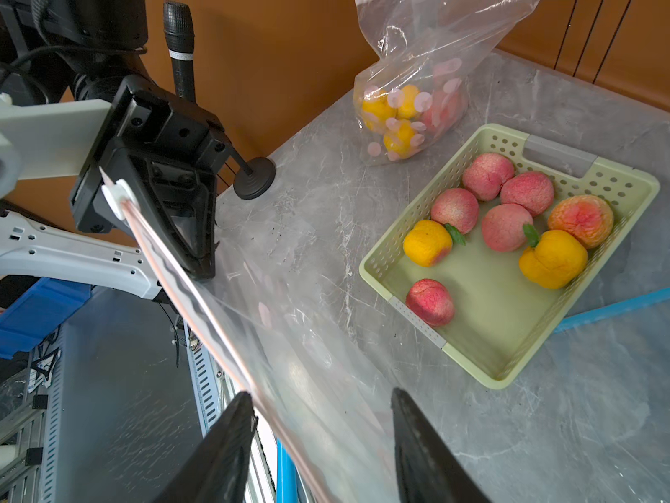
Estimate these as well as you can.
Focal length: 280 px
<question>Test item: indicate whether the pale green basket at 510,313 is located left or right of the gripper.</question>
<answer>right</answer>
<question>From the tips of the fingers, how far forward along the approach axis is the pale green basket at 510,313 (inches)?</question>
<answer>9.4 inches</answer>
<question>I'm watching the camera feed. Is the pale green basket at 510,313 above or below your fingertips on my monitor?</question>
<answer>above</answer>
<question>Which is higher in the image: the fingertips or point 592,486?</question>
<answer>the fingertips</answer>
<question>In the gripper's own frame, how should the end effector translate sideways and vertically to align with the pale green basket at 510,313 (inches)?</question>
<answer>9.9 inches to the right; 6.1 inches down</answer>
